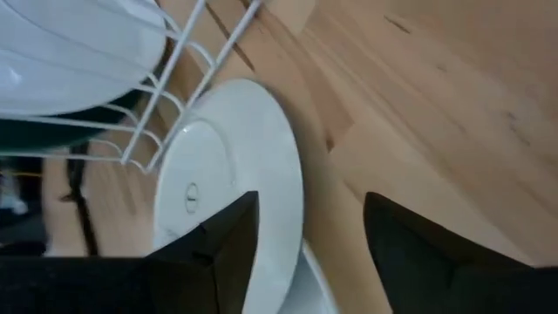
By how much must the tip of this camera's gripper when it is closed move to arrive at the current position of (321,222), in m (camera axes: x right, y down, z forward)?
(0.016, 0.022, 0.073)

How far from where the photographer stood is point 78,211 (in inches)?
23.69

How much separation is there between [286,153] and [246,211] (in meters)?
0.100

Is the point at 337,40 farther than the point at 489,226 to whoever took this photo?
Yes

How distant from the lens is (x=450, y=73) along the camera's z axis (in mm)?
131

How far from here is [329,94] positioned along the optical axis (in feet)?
0.575

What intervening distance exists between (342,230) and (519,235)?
8.5 centimetres

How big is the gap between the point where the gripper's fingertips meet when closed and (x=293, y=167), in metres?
0.070

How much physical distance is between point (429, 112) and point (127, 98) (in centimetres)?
32.7

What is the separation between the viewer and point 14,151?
27.1 centimetres

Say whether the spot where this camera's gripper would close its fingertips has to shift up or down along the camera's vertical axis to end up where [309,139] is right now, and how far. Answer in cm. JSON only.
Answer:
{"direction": "up", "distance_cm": 3.2}

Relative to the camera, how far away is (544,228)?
4.41 inches

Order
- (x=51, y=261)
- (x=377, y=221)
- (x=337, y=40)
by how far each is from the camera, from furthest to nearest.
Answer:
(x=337, y=40)
(x=377, y=221)
(x=51, y=261)

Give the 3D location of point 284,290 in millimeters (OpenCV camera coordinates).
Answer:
(2, 81, 175)

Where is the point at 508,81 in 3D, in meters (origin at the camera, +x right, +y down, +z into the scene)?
(0.096, -0.033, 0.117)

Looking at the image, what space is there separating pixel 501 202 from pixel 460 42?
7.4cm

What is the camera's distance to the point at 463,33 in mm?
127

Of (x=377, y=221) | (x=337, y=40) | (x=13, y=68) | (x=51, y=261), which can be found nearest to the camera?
(x=51, y=261)

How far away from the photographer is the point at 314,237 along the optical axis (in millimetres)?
187

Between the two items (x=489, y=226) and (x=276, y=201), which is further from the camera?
(x=276, y=201)

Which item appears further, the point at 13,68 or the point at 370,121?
the point at 13,68

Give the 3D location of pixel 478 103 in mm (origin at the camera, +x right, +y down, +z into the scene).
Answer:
(88, -25, 125)

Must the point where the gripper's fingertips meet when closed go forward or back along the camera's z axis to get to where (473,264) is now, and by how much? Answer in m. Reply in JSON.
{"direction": "back", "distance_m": 0.052}

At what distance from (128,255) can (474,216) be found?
0.447 m

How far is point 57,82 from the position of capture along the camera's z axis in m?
0.261

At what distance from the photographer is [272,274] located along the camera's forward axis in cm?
18.4
